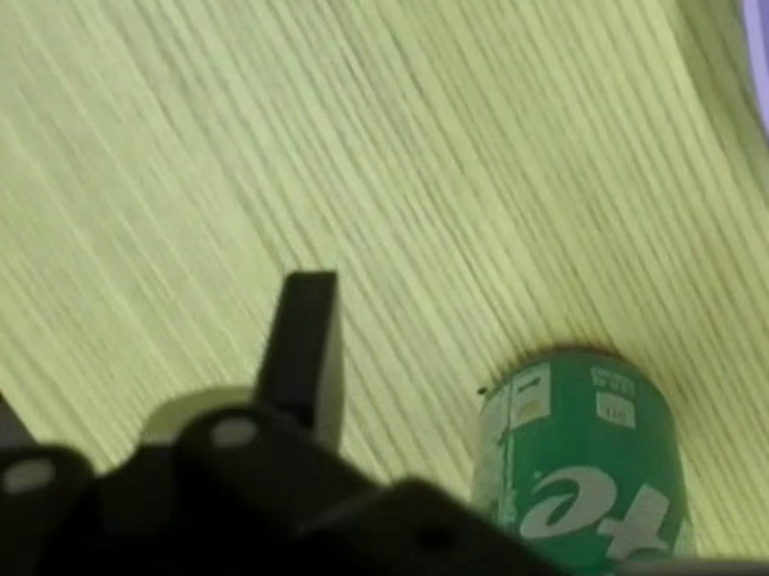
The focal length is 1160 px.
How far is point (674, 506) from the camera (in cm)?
27.8
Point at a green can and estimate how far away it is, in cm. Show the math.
Location: (577, 465)
Edges: (474, 479), (676, 450)
Size in pixels = sqrt((676 - 474)^2 + (479 - 450)^2) = 204 px
True size: about 5.3 cm
Depth = focal length * true size / size in pixels = 1160 * 5.3 / 204 = 30.1 cm
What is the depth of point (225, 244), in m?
0.33
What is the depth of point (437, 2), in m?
0.30
